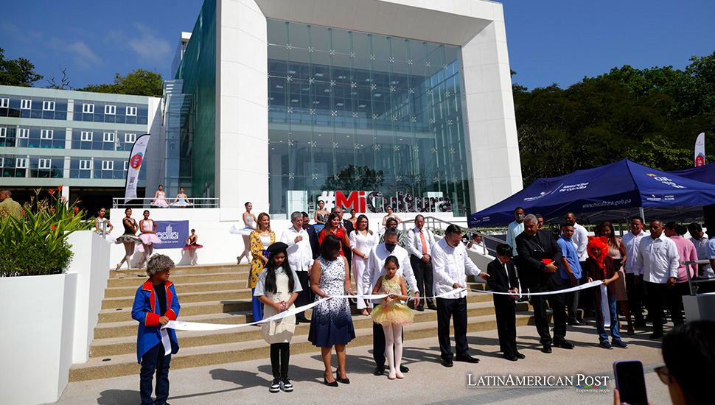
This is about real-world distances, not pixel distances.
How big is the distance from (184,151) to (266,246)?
66.2ft

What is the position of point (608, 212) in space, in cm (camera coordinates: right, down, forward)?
(829, 33, 1460)

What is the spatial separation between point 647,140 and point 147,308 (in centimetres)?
3325

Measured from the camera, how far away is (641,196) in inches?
369

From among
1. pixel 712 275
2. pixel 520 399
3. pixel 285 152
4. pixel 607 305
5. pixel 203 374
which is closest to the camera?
pixel 520 399

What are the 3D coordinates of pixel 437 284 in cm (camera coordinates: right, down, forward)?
(122, 126, 676)

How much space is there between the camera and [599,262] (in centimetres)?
735

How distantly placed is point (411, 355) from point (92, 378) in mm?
4489

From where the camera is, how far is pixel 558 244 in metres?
8.13

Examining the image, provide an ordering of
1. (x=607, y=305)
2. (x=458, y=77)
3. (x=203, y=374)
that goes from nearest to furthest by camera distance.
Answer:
1. (x=203, y=374)
2. (x=607, y=305)
3. (x=458, y=77)

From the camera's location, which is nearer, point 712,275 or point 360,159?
point 712,275

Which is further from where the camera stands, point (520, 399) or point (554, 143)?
point (554, 143)

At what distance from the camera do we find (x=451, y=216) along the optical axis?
898 inches

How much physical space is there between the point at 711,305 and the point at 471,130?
19305mm

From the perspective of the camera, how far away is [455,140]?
81.1 ft

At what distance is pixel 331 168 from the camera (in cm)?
2178

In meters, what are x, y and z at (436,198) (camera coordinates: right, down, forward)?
(4.20, -0.22, 23.69)

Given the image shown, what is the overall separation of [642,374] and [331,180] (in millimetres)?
20397

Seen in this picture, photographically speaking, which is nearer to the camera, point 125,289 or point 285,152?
point 125,289

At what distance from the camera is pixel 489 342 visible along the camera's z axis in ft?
25.7

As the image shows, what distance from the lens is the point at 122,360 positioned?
6.23 m

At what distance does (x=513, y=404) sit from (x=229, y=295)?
637cm

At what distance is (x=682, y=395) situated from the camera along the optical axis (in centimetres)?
126
